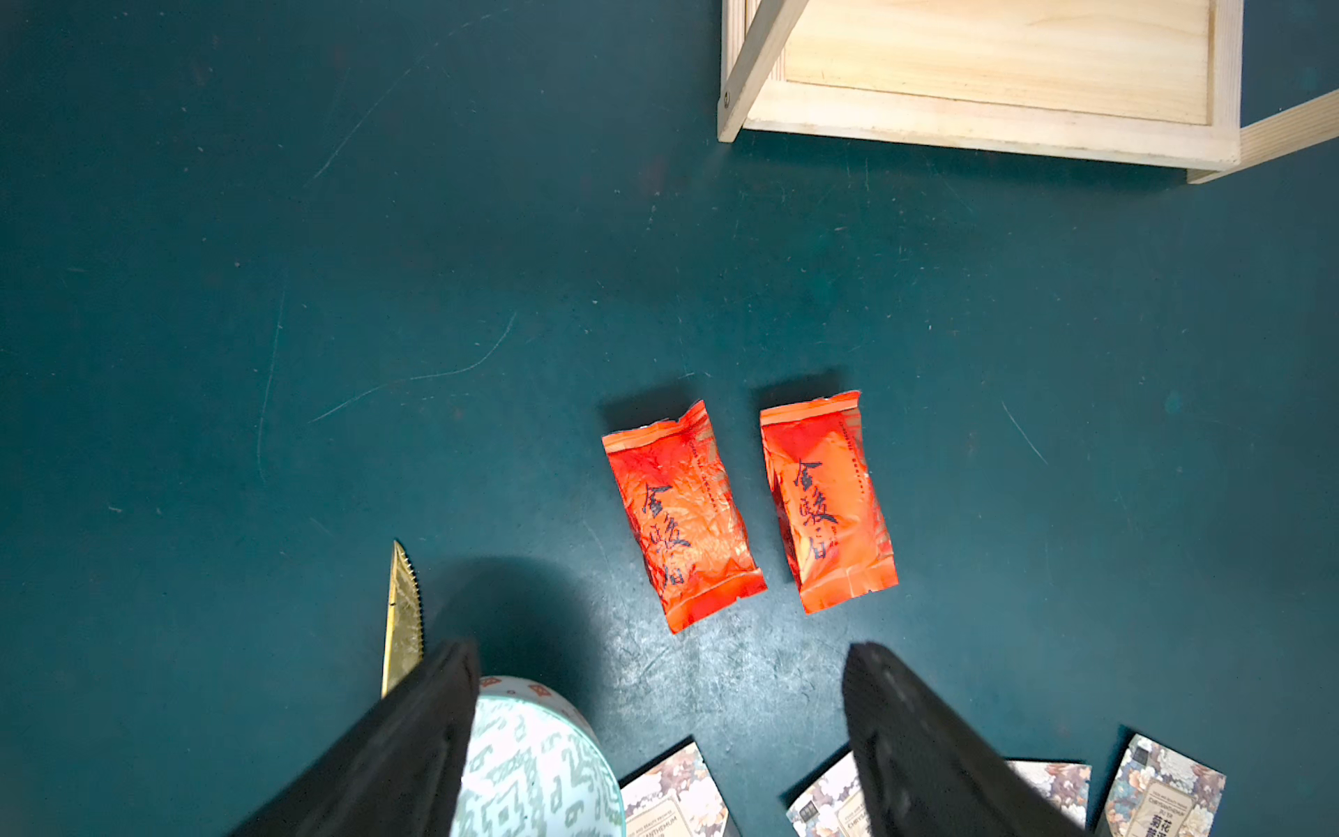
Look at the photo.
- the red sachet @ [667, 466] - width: 49 mm
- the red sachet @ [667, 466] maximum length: 93 mm
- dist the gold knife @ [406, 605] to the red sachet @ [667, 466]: 146 mm
